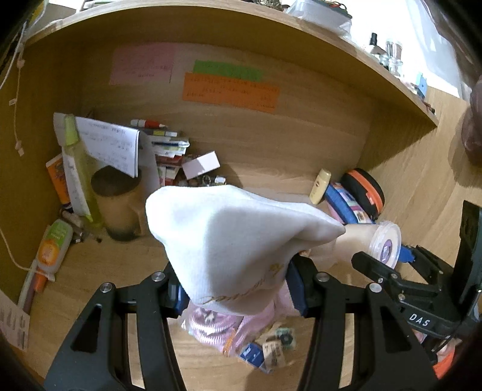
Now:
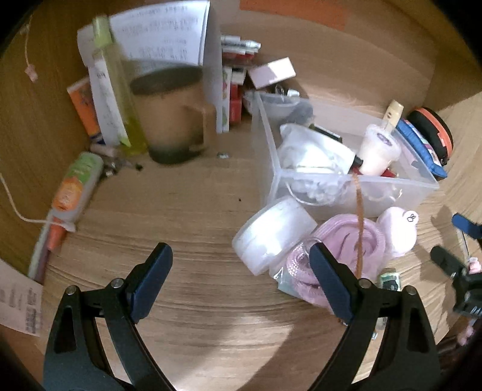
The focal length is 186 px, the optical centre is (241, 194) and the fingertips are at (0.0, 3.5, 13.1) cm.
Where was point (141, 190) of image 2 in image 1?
[101, 257]
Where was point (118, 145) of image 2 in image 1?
[83, 216]
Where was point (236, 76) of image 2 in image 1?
[169, 172]
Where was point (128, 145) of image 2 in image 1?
[91, 220]
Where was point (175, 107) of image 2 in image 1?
[121, 205]
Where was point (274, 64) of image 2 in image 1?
[203, 158]
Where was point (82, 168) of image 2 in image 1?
[58, 233]
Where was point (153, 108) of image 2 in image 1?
[106, 204]
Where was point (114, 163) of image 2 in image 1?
[81, 233]
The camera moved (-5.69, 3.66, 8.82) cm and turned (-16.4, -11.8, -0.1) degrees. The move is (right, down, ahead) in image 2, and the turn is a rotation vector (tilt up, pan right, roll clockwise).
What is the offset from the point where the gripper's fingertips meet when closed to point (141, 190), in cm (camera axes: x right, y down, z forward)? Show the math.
Match in image 1: (101, 257)
Lens distortion: too large to triangulate
Depth by eye: about 20.6 cm
Right of the camera: about -12.3 cm
Down from the camera: about -0.6 cm
From the fingertips = (right, down, depth) - fingertips = (-12.3, -0.6, 20.6) - (0.0, 3.5, 13.1) = (-12.3, -4.1, 7.5) cm
Would the fingertips close on that exact spot? no
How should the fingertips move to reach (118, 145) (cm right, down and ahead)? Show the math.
Match in image 1: (83, 216)
Lens distortion: too large to triangulate
Depth by eye: about 23.8 cm
Right of the camera: about -19.2 cm
Down from the camera: about -7.8 cm
From the fingertips = (right, down, depth) - fingertips = (-19.2, -7.8, 23.8) - (0.0, 3.5, 13.1) = (-19.2, -11.3, 10.7) cm
Would the fingertips close on that exact spot? no
